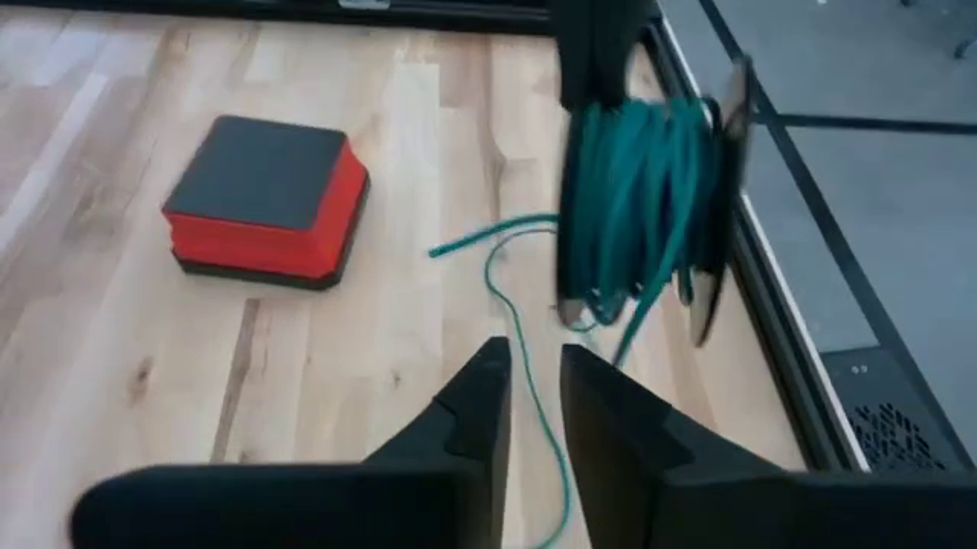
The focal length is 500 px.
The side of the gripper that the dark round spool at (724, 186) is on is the right.
